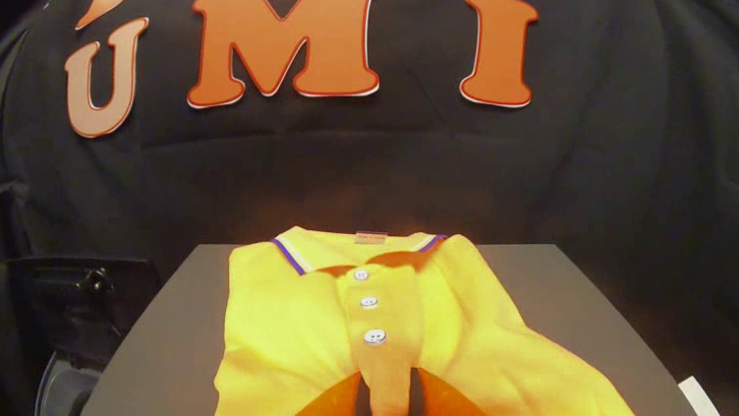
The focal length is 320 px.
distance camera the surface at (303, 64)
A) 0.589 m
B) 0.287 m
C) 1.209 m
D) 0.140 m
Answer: A)
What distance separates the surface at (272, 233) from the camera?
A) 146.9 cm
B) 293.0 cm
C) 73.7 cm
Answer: C)
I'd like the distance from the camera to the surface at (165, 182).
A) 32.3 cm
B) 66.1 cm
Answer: B)
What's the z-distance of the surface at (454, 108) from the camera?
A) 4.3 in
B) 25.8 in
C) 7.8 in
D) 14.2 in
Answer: B)
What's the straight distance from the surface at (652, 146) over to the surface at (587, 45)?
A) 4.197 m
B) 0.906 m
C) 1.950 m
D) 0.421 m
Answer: D)
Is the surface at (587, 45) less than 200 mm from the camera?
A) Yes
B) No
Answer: B)
